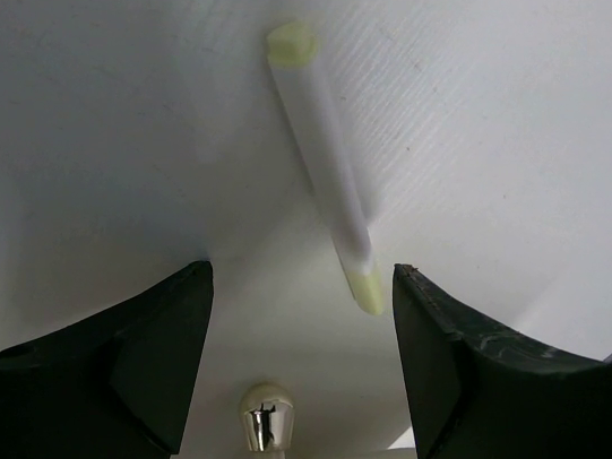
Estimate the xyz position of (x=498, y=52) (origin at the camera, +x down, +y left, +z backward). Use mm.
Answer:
(-56, -61, -137)

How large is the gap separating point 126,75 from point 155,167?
0.087ft

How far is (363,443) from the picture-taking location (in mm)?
304

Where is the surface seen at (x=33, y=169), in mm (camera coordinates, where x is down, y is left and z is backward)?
(-15, 68, -112)

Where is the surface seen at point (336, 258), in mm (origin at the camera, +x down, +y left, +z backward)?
(11, -12, -172)

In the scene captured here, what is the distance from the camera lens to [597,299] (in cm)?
28.9

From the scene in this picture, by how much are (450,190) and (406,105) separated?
47 mm

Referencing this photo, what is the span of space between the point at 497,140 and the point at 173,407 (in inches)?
5.46

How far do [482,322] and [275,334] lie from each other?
0.370ft

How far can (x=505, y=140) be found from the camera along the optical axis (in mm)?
163

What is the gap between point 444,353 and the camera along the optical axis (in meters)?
0.09

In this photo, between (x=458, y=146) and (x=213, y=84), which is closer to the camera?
(x=213, y=84)

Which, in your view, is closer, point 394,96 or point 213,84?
point 213,84

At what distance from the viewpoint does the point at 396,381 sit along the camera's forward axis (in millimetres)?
261

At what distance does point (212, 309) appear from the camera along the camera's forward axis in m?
0.17

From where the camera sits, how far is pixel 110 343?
0.08 m

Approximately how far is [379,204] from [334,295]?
0.05 meters

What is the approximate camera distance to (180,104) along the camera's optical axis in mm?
114

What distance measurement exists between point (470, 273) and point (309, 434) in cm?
13.7

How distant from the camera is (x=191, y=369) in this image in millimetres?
128

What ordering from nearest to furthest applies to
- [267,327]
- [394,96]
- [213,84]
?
[213,84]
[394,96]
[267,327]

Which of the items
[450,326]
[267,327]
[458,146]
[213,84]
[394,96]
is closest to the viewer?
[450,326]

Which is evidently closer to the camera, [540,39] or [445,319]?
[445,319]
